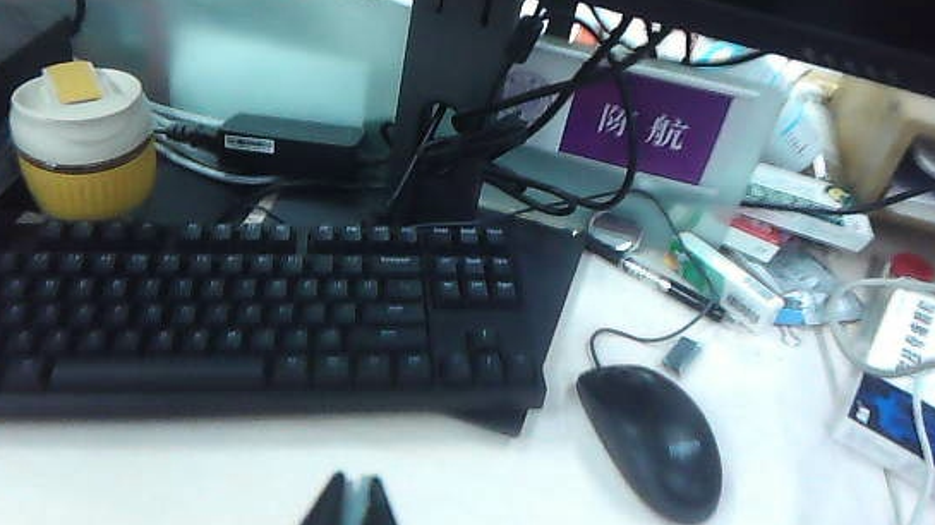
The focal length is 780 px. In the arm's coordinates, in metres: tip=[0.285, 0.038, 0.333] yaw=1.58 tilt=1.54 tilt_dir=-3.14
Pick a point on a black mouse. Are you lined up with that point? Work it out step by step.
Black mouse: at (654, 433)
Where the gripper would land if lowered vertically: below the image
Gap right in the image ~ 0.169 m
Gap up in the image ~ 0.256 m
Image right, in the arm's axes = (cos(yaw), sin(yaw)) = (cos(1.58), sin(1.58)) = (-0.009, 1.000)
Image up, in the arm's axes = (-sin(yaw), cos(yaw)) = (-1.000, -0.009)
Move = gap right * image right + gap up * image up = 0.169 * (-0.009, 1.000) + 0.256 * (-1.000, -0.009) = (-0.258, 0.167) m
Target = tip + move = (0.285, 0.038) + (-0.258, 0.167) = (0.027, 0.205) m
Length of the move = sqrt((-0.258)**2 + 0.167**2) = 0.307 m
Lined up (within 0.02 m)? 0.307 >= 0.02, so no
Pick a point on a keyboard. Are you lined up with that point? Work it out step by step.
Keyboard: at (114, 318)
Where the gripper would land if lowered vertically: below the image
Gap right in the image ~ -0.154 m
Gap up in the image ~ 0.292 m
Image right, in the arm's axes = (cos(yaw), sin(yaw)) = (cos(1.58), sin(1.58)) = (-0.009, 1.000)
Image up, in the arm's axes = (-sin(yaw), cos(yaw)) = (-1.000, -0.009)
Move = gap right * image right + gap up * image up = -0.154 * (-0.009, 1.000) + 0.292 * (-1.000, -0.009) = (-0.291, -0.157) m
Target = tip + move = (0.285, 0.038) + (-0.291, -0.157) = (-0.006, -0.119) m
Length of the move = sqrt((-0.291)**2 + (-0.157)**2) = 0.331 m
Lined up (within 0.02 m)? 0.331 >= 0.02, so no
